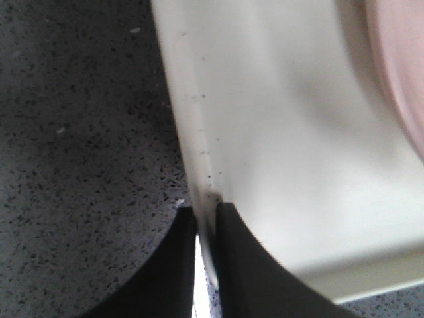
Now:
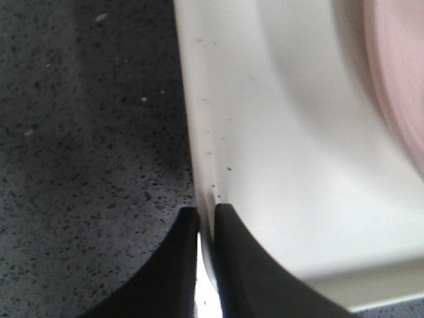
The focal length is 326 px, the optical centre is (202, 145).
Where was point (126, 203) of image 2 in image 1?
[145, 201]
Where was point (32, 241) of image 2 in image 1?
[55, 232]
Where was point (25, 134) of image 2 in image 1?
[57, 131]
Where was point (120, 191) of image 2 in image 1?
[141, 190]
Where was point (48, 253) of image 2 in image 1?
[68, 244]
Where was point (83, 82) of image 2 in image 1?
[115, 87]
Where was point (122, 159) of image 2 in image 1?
[144, 160]
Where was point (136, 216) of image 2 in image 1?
[153, 215]
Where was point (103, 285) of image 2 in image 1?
[117, 279]
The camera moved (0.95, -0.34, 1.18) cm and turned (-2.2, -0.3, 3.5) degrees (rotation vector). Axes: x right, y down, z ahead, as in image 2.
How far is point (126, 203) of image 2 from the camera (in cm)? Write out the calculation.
Same point in image 1: (145, 201)
Lens distortion: small
With the camera's turn undone = (145, 201) rotated by (2.2, 0.3, -3.5) degrees = (150, 191)
Disparity in x = 150 - 126 = 24 px
Pixels from centre = 150 - 202 = -52 px
Depth = (focal length · move right - pixels from centre · move ahead) / disparity = (326 · 0.95 - (-52) · 1.18) / 24 = (309.7 - (-61.36)) / 24 = 371.06 / 24 = 15.5 cm
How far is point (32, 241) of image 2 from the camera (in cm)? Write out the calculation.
Same point in image 1: (55, 232)
Lens distortion: small
With the camera's turn undone = (55, 232) rotated by (2.2, 0.3, -3.5) degrees = (64, 227)
Disparity in x = 64 - 32 = 32 px
Pixels from centre = 64 - 202 = -138 px
Depth = (focal length · move right - pixels from centre · move ahead) / disparity = (326 · 0.95 - (-138) · 1.18) / 32 = (309.7 - (-162.84)) / 32 = 472.54 / 32 = 14.8 cm
